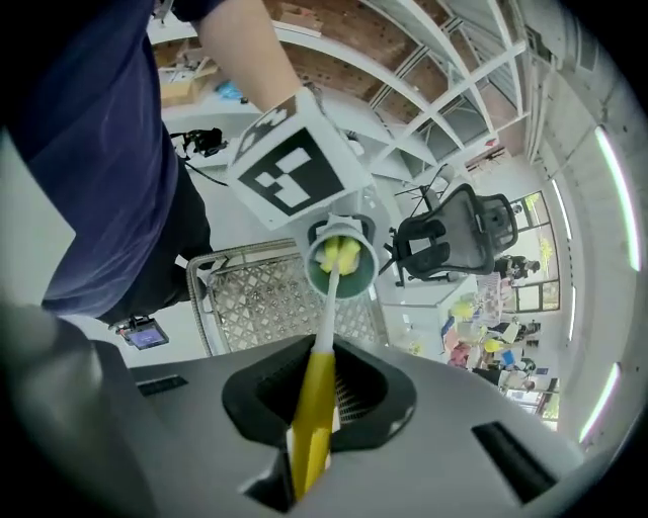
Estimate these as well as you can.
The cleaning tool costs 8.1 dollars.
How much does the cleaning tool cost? 8.1 dollars
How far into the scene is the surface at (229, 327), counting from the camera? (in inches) 14.7
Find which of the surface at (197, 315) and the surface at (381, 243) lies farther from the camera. surface at (197, 315)
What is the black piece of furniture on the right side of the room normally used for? Sitting on
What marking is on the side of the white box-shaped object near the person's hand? It has a black square with a white blocky pattern inside it.
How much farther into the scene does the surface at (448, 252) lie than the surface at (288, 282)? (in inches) 13.8
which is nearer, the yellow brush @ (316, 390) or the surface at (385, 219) yellow brush @ (316, 390)
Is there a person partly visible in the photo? Yes, part of a person in a dark blue top is visible on the left.
